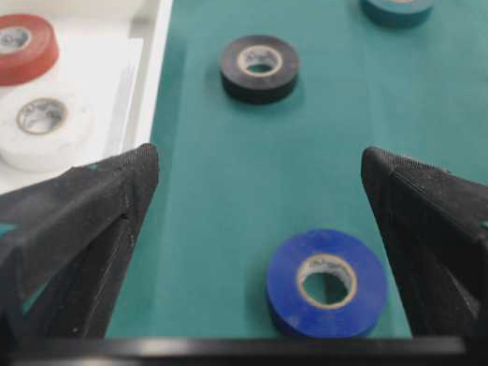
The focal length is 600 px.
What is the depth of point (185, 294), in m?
0.380
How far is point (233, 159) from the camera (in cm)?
45.2
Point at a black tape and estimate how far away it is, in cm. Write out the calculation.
Position in the image: (258, 64)
Endpoints: (221, 69), (297, 69)
Apparent size = 297 - 221 = 76 px
Physical size ≈ 6.3 cm
Distance from the camera = focal length * physical size / apparent size = 600 * 6.3 / 76 = 49.7 cm
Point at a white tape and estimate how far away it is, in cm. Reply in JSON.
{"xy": [40, 123], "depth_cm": 45.1}
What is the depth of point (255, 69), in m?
0.514
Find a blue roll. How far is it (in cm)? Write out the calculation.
Position in the image: (333, 253)
Endpoints: (266, 284), (385, 284)
Apparent size = 385 - 266 = 119 px
Physical size ≈ 7.4 cm
Distance from the camera = focal length * physical size / apparent size = 600 * 7.4 / 119 = 37.3 cm
